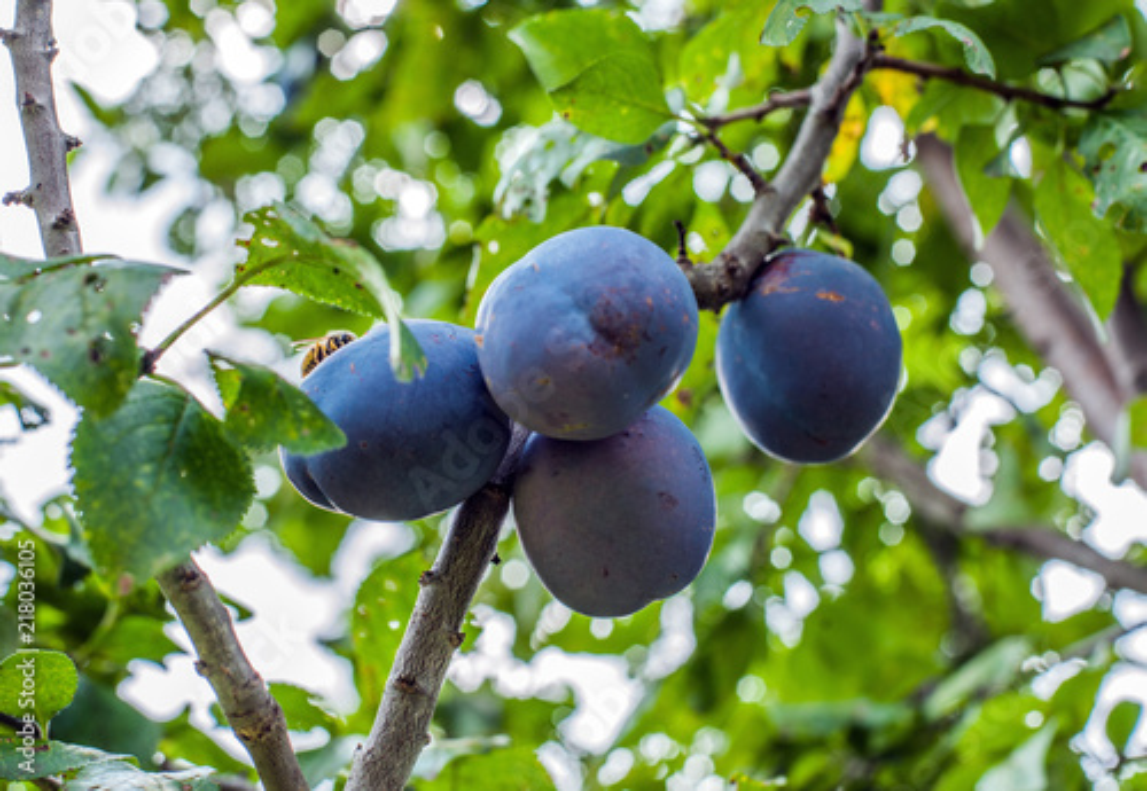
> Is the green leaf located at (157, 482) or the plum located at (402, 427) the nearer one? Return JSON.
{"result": "green leaf"}
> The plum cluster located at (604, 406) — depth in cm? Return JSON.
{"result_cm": 28.9}
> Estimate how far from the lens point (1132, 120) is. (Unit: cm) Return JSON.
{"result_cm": 38.3}
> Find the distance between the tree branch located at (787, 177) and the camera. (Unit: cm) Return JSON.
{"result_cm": 35.7}
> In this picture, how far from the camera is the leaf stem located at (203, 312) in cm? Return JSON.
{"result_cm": 26.3}
